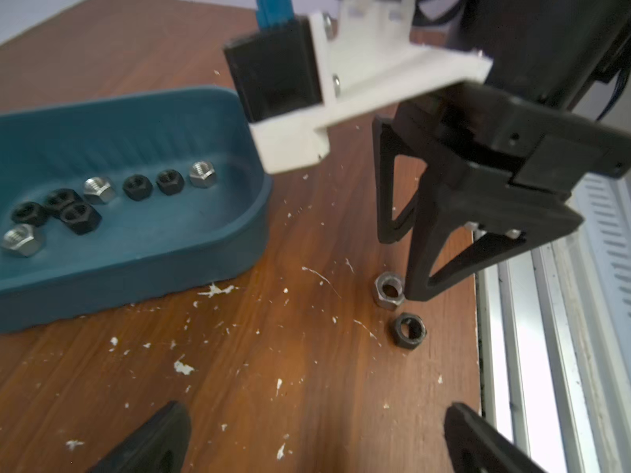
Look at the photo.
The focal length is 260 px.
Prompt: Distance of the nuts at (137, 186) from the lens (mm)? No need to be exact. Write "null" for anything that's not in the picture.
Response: 256 millimetres

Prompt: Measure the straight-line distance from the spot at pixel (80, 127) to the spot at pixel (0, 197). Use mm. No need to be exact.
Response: 91 millimetres

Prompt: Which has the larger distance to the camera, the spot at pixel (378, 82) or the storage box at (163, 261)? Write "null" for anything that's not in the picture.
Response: the storage box at (163, 261)

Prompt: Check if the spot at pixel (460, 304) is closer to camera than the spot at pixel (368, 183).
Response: yes

